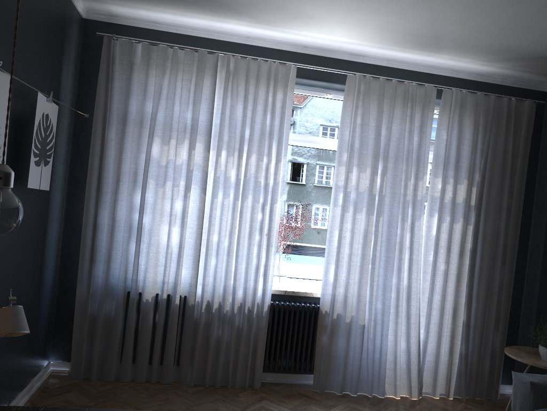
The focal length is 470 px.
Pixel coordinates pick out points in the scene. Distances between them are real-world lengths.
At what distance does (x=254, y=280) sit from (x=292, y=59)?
6.45 ft

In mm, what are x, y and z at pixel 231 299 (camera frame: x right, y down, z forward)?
(-360, 730, 4012)

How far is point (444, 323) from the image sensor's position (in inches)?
168

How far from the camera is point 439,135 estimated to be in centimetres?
425

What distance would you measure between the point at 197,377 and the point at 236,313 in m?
0.63

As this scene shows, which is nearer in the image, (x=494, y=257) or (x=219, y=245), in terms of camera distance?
(x=219, y=245)

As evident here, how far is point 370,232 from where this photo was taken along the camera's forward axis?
4.13 meters

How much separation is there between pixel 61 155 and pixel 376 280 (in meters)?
2.81

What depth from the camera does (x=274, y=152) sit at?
4.04 meters

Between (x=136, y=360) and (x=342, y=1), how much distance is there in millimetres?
3176

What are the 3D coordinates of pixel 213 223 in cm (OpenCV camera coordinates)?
(-50, 9, 392)

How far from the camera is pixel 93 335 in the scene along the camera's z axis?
3.87 meters

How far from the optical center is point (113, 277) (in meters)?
3.89

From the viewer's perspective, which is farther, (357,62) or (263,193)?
(357,62)

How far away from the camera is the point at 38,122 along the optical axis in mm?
2843

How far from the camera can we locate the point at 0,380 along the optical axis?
2960 millimetres

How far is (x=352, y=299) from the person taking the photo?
13.6ft

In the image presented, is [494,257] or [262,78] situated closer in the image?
[262,78]

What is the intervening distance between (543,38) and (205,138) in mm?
2669

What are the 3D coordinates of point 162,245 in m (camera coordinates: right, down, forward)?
(-0.93, 0.27, 3.94)

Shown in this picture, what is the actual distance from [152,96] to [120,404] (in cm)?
240
